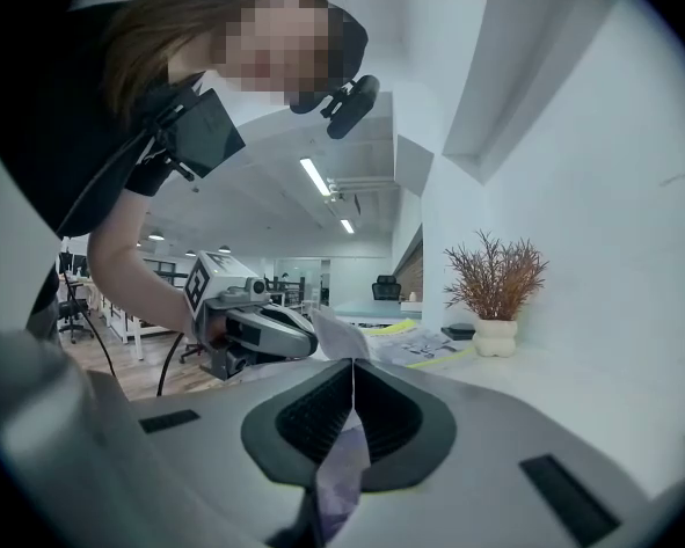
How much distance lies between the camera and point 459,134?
482 mm

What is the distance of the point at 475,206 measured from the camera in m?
0.559

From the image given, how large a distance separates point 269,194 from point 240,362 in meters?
4.805

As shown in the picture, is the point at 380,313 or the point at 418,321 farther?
the point at 380,313

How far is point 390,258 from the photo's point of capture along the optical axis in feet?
15.279

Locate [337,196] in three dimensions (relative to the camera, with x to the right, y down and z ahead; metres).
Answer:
(-0.121, -1.818, 3.889)

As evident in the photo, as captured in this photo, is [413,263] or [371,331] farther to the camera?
[413,263]

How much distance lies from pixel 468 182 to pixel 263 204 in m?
5.000

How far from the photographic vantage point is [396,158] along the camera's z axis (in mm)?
854

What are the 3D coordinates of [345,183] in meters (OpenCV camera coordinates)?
(0.057, -1.866, 3.367)

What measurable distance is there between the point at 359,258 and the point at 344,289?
3.058 feet

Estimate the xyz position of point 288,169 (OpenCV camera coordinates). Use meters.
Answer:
(-1.151, -2.165, 3.260)

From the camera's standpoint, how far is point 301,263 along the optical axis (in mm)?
4979

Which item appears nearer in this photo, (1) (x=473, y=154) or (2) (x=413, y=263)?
(1) (x=473, y=154)

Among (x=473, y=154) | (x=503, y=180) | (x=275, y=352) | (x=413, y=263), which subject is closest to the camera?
(x=275, y=352)

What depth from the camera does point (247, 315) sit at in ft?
0.579

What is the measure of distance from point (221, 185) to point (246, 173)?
0.871m

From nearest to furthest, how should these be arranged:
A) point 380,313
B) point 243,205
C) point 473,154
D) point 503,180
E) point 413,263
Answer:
1. point 503,180
2. point 473,154
3. point 380,313
4. point 413,263
5. point 243,205

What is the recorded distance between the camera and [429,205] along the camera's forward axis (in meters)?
0.810

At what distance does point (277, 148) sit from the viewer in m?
2.719

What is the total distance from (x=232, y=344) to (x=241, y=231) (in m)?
6.303

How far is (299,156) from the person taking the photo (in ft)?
9.597

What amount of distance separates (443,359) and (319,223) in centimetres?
511.9
